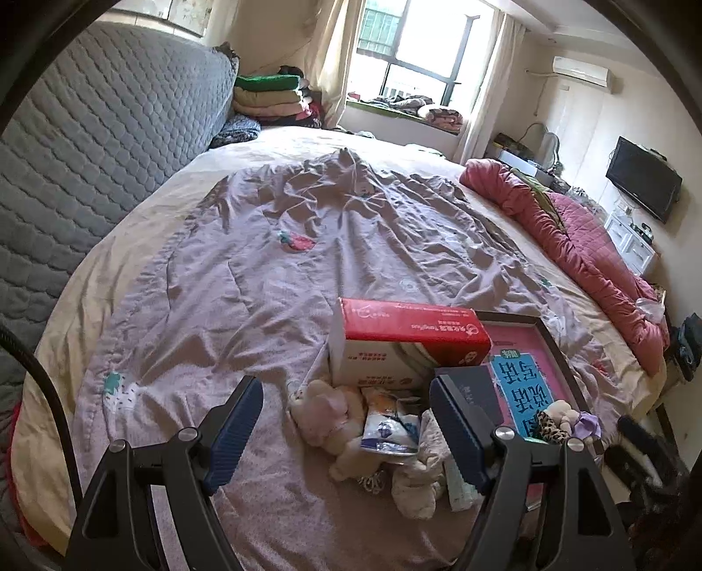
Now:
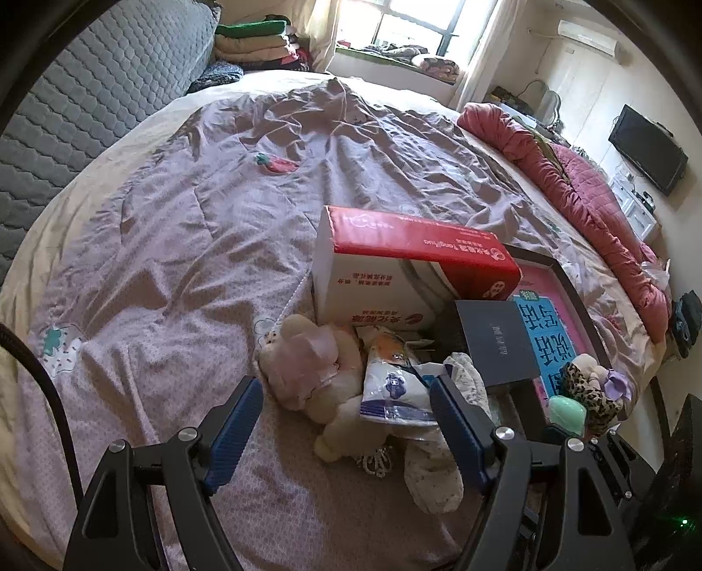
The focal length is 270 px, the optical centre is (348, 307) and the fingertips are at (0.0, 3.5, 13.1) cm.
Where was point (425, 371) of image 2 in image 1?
[406, 420]
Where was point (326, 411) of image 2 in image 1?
[338, 446]
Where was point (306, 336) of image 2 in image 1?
[325, 396]
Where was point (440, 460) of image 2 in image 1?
[416, 479]
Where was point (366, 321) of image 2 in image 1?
[368, 384]
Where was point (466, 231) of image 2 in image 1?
[448, 312]
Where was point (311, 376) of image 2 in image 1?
[328, 422]
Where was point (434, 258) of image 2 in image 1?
[418, 339]
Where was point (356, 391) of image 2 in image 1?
[359, 433]
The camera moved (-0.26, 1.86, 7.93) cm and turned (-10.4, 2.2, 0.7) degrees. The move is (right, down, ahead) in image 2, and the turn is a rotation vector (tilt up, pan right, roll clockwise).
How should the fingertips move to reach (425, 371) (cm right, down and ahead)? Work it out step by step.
Match in image 1: (406, 420)
Lens distortion: too large to triangulate
Estimated depth ≈ 15.6 cm
Right of the camera ≈ 4.7 cm
Down from the camera ≈ 3.9 cm
Offset = (right, down, depth) - fingertips = (4.7, 3.9, 15.6) - (0.0, 3.5, 13.1) = (4.7, 0.4, 2.5) cm
Would closing now pinch that exact spot? no
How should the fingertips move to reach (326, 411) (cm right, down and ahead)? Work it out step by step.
Match in image 1: (338, 446)
Lens distortion: too large to triangulate
Estimated depth ≈ 15.2 cm
Right of the camera ≈ -1.3 cm
Down from the camera ≈ 6.2 cm
Offset = (right, down, depth) - fingertips = (-1.3, 6.2, 15.2) - (0.0, 3.5, 13.1) = (-1.3, 2.7, 2.1) cm
Would closing now pinch that exact spot? no
